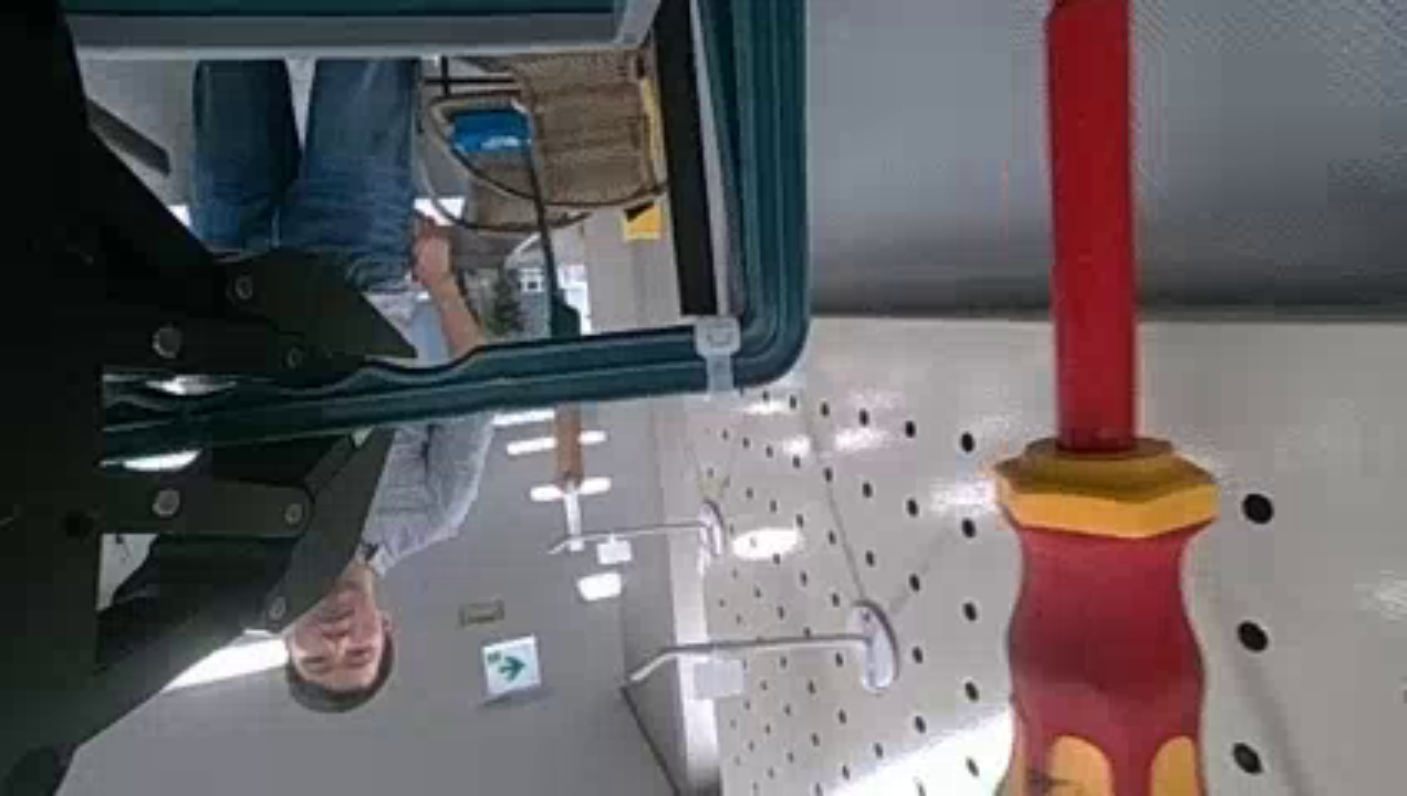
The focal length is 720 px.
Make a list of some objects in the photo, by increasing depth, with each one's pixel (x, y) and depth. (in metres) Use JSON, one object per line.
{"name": "red yellow screwdriver", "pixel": [1103, 648], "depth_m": 0.087}
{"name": "metal pegboard hook", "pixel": [867, 635], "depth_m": 0.297}
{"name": "metal pegboard hook", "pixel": [708, 525], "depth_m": 0.464}
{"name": "wicker chair", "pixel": [592, 117], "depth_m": 1.921}
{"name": "green exit sign", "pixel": [509, 668], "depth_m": 3.343}

